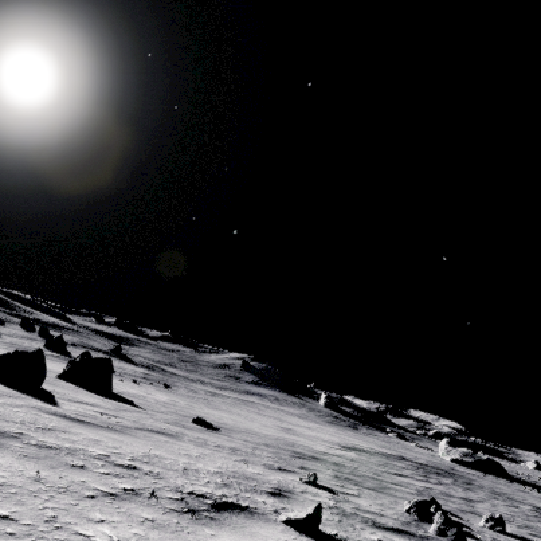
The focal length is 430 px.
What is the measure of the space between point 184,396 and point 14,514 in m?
24.0

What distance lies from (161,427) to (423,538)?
4930 millimetres

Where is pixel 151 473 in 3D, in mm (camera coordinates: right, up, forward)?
(-1066, -1841, 3515)

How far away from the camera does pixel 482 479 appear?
31229 millimetres

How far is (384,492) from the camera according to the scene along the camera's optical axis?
28.0 feet

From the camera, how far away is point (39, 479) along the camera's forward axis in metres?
2.36

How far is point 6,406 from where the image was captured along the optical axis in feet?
15.4

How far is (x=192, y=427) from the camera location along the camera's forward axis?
32.7 ft

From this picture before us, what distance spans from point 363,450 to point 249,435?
14.0m

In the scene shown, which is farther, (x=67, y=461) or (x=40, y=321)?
(x=40, y=321)

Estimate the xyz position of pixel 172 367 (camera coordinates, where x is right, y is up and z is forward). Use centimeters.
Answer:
(-1755, -1797, 7245)

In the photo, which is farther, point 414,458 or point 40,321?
point 40,321

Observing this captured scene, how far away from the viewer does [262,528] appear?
2889 millimetres

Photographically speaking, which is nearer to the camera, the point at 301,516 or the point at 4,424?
the point at 301,516

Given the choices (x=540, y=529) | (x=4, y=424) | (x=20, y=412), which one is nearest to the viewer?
(x=4, y=424)

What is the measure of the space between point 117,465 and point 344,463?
11.8 meters

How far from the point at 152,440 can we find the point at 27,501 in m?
3.79

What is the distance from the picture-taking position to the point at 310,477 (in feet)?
20.1

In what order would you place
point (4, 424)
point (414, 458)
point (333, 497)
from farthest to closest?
point (414, 458)
point (333, 497)
point (4, 424)

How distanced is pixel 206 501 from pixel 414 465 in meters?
25.8

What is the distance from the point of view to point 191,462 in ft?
15.6

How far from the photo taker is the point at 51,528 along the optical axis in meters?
1.73

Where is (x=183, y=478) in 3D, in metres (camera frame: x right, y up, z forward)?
(-0.82, -1.98, 3.71)
